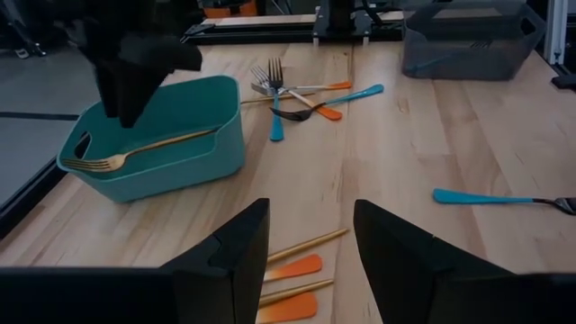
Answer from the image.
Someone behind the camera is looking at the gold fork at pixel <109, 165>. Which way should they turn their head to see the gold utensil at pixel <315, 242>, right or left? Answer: right
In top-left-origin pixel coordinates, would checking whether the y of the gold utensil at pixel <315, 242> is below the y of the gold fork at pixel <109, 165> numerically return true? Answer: no
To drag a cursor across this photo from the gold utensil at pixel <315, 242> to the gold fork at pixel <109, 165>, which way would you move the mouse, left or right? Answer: left
